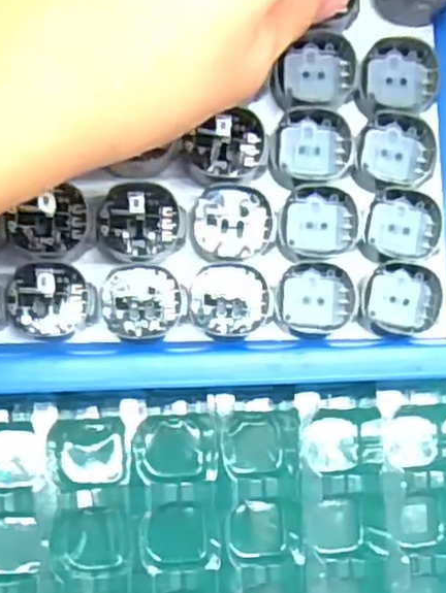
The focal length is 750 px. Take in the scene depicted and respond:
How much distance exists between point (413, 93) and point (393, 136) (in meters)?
0.02

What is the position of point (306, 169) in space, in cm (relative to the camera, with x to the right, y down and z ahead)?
(2.9, -4.3, 27.3)

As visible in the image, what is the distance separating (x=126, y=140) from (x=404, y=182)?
12.6 centimetres

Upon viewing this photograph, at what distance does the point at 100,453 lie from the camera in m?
0.28

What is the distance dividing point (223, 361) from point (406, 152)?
99 millimetres

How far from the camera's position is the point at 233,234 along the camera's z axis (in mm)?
263

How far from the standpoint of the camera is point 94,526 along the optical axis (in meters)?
0.27

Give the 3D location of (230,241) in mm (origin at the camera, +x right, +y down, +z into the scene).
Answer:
(3, -18, 263)

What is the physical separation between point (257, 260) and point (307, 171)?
3.7 cm

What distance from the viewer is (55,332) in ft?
0.84

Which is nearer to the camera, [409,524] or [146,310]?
[146,310]

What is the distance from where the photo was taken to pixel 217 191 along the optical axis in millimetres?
264

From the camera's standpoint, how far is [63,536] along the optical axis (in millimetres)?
267

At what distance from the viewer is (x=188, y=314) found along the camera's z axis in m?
0.26

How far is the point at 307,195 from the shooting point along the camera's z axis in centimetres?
27.1

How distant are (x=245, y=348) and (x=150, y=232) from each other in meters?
0.05

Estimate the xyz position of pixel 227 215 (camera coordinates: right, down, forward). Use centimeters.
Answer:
(0.2, -2.6, 26.3)

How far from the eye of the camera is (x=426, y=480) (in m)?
0.27
